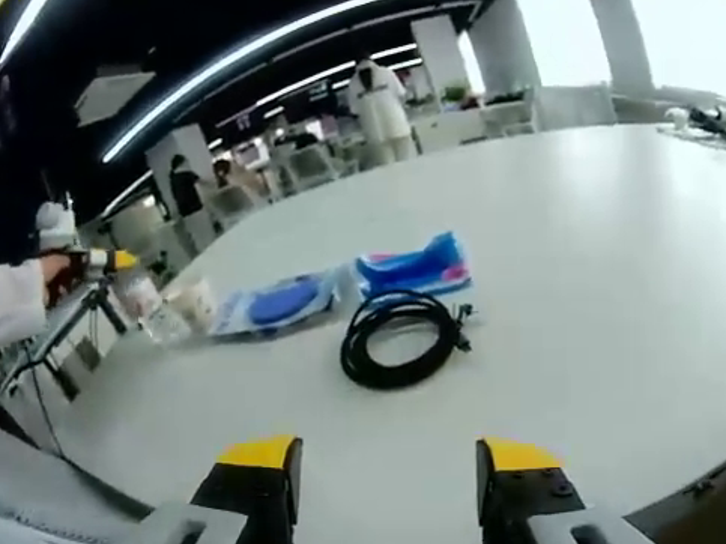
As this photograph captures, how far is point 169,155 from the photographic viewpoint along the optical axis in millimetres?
4191

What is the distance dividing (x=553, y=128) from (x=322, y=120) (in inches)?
100.78

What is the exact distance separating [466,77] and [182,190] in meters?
4.89

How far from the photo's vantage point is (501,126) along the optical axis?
9.826ft

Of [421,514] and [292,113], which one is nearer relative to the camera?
[421,514]

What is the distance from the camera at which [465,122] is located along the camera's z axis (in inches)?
117.88

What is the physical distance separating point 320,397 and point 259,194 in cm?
301.1

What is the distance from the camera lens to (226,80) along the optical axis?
4.24m

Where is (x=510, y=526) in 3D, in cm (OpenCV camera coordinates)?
(3.3, 5.9, 5.0)

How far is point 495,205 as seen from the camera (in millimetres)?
502

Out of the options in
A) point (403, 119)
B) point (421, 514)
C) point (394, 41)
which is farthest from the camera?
point (394, 41)

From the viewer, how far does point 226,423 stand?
26.9 cm

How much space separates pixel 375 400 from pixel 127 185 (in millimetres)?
5712

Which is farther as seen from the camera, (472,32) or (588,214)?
(472,32)

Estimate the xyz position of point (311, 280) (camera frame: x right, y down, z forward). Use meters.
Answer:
(-0.074, 0.012, 0.457)

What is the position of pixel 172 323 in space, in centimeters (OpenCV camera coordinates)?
(-34.4, 8.7, 49.2)

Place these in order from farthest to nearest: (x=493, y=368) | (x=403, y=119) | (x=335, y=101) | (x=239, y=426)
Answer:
(x=335, y=101)
(x=403, y=119)
(x=239, y=426)
(x=493, y=368)

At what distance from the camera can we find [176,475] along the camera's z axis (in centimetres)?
22.0

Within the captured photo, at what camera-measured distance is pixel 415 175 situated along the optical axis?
0.87 m

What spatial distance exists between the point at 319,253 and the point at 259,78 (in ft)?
17.80

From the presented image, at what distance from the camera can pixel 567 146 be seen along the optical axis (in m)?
0.72

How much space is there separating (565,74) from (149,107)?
17.531ft

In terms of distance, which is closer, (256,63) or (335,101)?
(335,101)
